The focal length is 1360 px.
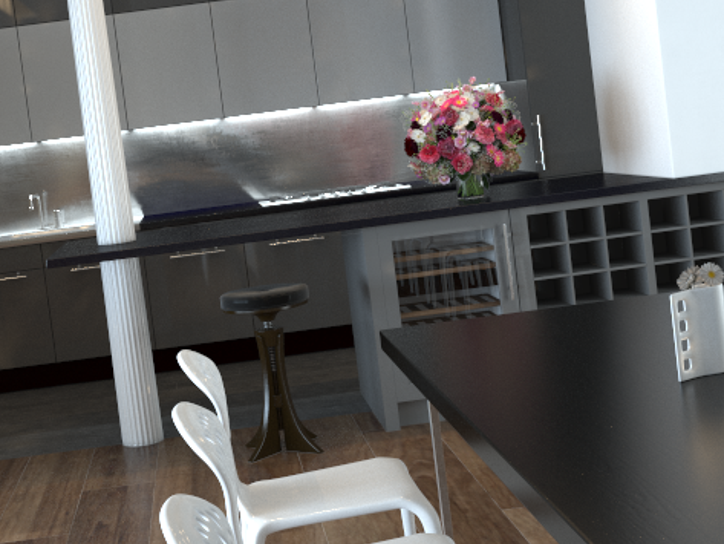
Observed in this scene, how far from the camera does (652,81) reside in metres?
6.06

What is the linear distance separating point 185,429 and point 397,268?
3363 millimetres

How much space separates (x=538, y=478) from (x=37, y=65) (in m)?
6.47

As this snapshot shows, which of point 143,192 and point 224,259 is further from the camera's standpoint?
point 143,192

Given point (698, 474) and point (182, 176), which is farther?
point (182, 176)

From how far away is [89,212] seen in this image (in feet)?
28.4

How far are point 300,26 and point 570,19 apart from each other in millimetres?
1615

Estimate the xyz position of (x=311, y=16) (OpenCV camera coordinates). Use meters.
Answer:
(-0.31, -1.58, 8.36)

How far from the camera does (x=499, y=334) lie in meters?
3.78

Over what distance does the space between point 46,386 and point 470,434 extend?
560cm

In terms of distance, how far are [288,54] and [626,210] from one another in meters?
2.91

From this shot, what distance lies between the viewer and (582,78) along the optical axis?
8.19m

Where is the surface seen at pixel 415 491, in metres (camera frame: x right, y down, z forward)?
(0.13, 0.53, 3.36)

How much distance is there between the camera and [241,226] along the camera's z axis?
20.6ft

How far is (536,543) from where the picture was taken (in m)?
4.31

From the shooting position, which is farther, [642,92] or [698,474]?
[642,92]

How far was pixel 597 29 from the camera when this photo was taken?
6.71 m

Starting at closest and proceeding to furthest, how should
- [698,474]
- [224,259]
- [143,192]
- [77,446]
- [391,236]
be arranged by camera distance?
1. [698,474]
2. [391,236]
3. [77,446]
4. [224,259]
5. [143,192]

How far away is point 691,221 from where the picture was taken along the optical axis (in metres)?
6.20

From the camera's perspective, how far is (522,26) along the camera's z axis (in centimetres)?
811

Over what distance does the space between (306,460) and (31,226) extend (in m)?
3.72

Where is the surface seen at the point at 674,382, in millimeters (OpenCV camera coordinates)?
(654, 231, 2967)

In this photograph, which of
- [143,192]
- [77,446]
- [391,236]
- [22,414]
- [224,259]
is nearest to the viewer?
[391,236]
